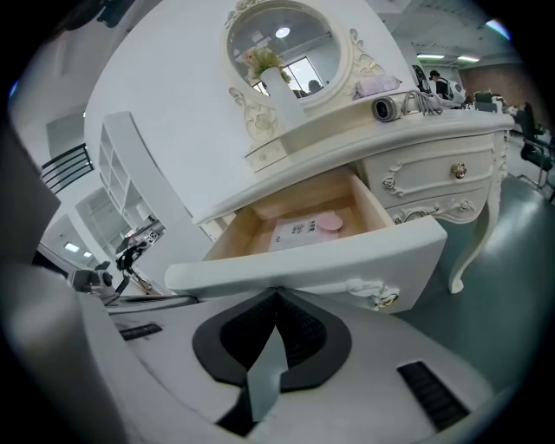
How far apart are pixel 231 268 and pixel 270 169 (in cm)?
41.4

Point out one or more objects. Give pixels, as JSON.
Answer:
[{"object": "mirror", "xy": [283, 51]}]

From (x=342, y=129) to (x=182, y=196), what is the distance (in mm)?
1163

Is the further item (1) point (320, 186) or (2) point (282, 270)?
(1) point (320, 186)

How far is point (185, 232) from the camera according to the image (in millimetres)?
951

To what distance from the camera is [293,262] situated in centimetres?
10.4

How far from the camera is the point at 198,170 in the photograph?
744 mm

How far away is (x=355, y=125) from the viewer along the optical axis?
0.40 meters

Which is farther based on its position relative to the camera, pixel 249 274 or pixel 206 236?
pixel 206 236

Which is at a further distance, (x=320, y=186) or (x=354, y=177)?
(x=320, y=186)

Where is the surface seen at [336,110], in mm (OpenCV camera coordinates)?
(193, -368, 337)

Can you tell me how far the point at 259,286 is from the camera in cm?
11.1

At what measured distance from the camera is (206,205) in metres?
0.90

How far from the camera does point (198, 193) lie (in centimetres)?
86.1

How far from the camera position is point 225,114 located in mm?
509

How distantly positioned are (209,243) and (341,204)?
117.2 cm

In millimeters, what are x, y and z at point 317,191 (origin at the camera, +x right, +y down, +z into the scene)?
(94, -71, 298)

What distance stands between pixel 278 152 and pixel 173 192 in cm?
98.7
